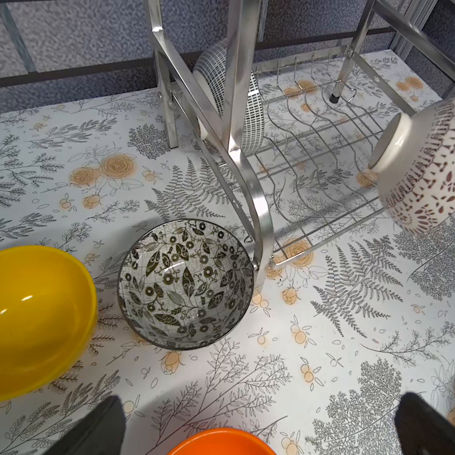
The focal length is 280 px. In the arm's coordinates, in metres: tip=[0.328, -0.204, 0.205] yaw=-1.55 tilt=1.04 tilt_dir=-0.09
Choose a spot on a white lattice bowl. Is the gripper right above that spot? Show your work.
White lattice bowl: at (210, 66)
Spot straight below the gripper: (221, 425)
Gap right in the picture ≈ -0.037 m
Gap up in the picture ≈ 0.276 m
Picture right, in the arm's axes = (cos(yaw), sin(yaw)) = (cos(-1.55), sin(-1.55)) = (0.021, -1.000)
Picture up, in the arm's axes = (-sin(yaw), cos(yaw)) = (1.000, 0.021)
Move = gap right * picture right + gap up * picture up = -0.037 * (0.021, -1.000) + 0.276 * (1.000, 0.021) = (0.275, 0.043) m
Target = tip + move = (0.328, -0.204) + (0.275, 0.043) = (0.603, -0.161) m
Length of the move = sqrt(0.275^2 + 0.043^2) = 0.278 m
Lined up (within 0.02 m)? 0.278 >= 0.02, so no
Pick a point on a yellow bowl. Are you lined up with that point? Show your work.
Yellow bowl: at (8, 323)
Spot straight below the gripper: (221, 425)
Gap right in the picture ≈ -0.190 m
Gap up in the picture ≈ 0.071 m
Picture right, in the arm's axes = (cos(yaw), sin(yaw)) = (cos(-1.55), sin(-1.55)) = (0.021, -1.000)
Picture up, in the arm's axes = (-sin(yaw), cos(yaw)) = (1.000, 0.021)
Move = gap right * picture right + gap up * picture up = -0.190 * (0.021, -1.000) + 0.071 * (1.000, 0.021) = (0.067, 0.191) m
Target = tip + move = (0.328, -0.204) + (0.067, 0.191) = (0.395, -0.013) m
Length of the move = sqrt(0.067^2 + 0.191^2) = 0.202 m
Lined up (within 0.02 m)? 0.202 >= 0.02, so no
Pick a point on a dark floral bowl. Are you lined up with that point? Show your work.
Dark floral bowl: at (185, 276)
Spot straight below the gripper: (221, 425)
Gap right in the picture ≈ -0.047 m
Gap up in the picture ≈ 0.128 m
Picture right, in the arm's axes = (cos(yaw), sin(yaw)) = (cos(-1.55), sin(-1.55)) = (0.021, -1.000)
Picture up, in the arm's axes = (-sin(yaw), cos(yaw)) = (1.000, 0.021)
Move = gap right * picture right + gap up * picture up = -0.047 * (0.021, -1.000) + 0.128 * (1.000, 0.021) = (0.127, 0.050) m
Target = tip + move = (0.328, -0.204) + (0.127, 0.050) = (0.455, -0.154) m
Length of the move = sqrt(0.127^2 + 0.050^2) = 0.136 m
Lined up (within 0.02 m)? 0.136 >= 0.02, so no
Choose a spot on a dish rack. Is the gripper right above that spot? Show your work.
Dish rack: at (310, 136)
Spot straight below the gripper: (221, 425)
Gap right in the picture ≈ 0.121 m
Gap up in the picture ≈ 0.386 m
Picture right, in the arm's axes = (cos(yaw), sin(yaw)) = (cos(-1.55), sin(-1.55)) = (0.021, -1.000)
Picture up, in the arm's axes = (-sin(yaw), cos(yaw)) = (1.000, 0.021)
Move = gap right * picture right + gap up * picture up = 0.121 * (0.021, -1.000) + 0.386 * (1.000, 0.021) = (0.389, -0.113) m
Target = tip + move = (0.328, -0.204) + (0.389, -0.113) = (0.717, -0.317) m
Length of the move = sqrt(0.389^2 + (-0.113)^2) = 0.405 m
Lined up (within 0.02 m)? 0.405 >= 0.02, so no
